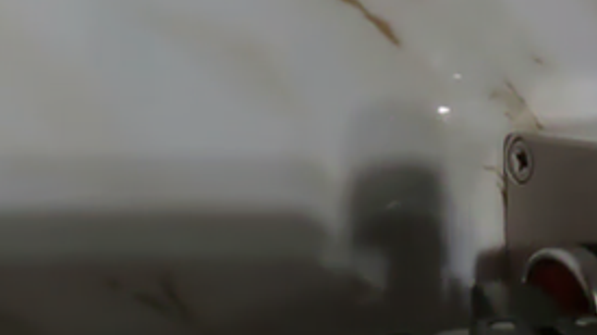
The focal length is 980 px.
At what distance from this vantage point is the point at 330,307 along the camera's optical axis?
23.7 centimetres

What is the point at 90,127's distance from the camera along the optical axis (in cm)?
21.0

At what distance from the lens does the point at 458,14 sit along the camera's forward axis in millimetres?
243

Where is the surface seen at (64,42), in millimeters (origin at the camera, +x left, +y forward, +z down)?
(49, 206, -26)

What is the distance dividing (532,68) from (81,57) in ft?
0.382

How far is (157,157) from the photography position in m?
0.217

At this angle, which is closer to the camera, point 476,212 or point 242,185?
point 242,185

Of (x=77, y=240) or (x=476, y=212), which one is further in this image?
(x=476, y=212)

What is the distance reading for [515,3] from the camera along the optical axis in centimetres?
25.0

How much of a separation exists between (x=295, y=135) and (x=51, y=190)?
0.056 meters

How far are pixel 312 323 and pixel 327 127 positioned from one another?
0.046 m

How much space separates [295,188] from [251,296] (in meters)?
0.027

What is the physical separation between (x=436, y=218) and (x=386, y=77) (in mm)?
38

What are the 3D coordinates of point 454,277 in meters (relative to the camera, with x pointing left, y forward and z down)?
(-0.039, 0.250, 0.028)

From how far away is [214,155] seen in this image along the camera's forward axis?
0.222m

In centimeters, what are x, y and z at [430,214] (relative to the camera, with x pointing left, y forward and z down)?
(-3.3, 24.6, 1.2)

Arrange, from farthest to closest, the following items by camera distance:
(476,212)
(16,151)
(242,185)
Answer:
(476,212), (242,185), (16,151)

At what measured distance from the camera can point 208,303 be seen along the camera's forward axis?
0.738 feet

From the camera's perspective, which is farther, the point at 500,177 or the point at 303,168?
the point at 500,177

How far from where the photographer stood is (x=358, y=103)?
0.235m

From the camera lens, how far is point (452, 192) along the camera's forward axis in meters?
0.248

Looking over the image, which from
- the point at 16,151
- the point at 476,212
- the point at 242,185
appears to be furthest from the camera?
the point at 476,212
